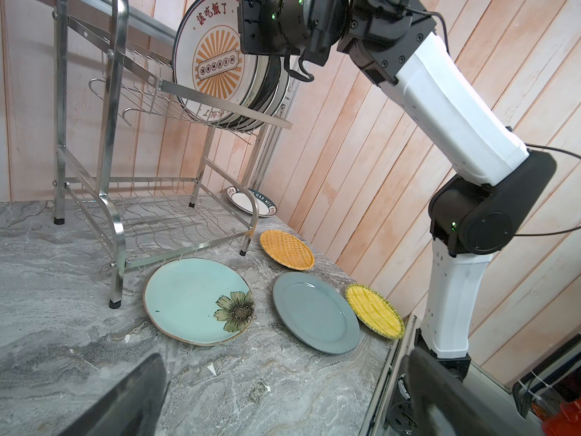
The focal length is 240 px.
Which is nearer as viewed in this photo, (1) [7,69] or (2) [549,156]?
(2) [549,156]

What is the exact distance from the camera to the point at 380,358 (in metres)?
0.546

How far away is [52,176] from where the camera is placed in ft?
1.671

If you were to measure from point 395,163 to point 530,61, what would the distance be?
0.355 m

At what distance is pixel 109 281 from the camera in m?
0.413

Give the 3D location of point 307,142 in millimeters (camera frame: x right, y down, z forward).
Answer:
(61, -262, 926)

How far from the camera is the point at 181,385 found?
33.1 centimetres

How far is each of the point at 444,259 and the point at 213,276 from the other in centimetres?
42.6

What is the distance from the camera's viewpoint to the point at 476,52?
64.9 centimetres

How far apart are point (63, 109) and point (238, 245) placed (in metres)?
0.422

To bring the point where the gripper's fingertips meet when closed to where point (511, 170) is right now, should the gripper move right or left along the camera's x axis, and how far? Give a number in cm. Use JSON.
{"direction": "right", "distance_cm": 27.1}

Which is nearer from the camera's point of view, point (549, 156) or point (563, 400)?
point (549, 156)

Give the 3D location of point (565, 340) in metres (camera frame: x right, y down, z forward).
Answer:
(0.670, 0.279, 0.598)

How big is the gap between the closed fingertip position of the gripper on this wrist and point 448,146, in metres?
0.308

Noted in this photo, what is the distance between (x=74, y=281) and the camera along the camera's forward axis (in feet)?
1.267

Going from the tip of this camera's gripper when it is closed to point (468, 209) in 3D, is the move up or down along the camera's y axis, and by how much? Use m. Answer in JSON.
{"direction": "up", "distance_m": 0.063}

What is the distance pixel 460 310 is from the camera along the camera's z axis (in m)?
0.392

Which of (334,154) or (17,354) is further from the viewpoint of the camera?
(334,154)

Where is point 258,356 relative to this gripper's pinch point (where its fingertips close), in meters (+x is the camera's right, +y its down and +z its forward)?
(-0.055, 0.173, 0.326)

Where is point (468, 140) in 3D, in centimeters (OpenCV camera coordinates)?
(20.7, -8.4, 28.9)

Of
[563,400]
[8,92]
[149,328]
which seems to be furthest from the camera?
[563,400]

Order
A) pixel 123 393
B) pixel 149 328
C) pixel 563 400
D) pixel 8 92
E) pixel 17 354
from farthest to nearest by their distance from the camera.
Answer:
1. pixel 563 400
2. pixel 8 92
3. pixel 149 328
4. pixel 17 354
5. pixel 123 393

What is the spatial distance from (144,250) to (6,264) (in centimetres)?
19.0

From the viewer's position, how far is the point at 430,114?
0.273m

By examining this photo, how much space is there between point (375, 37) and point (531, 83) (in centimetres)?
63.9

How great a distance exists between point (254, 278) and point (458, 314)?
15.92 inches

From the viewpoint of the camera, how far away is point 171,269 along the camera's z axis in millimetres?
469
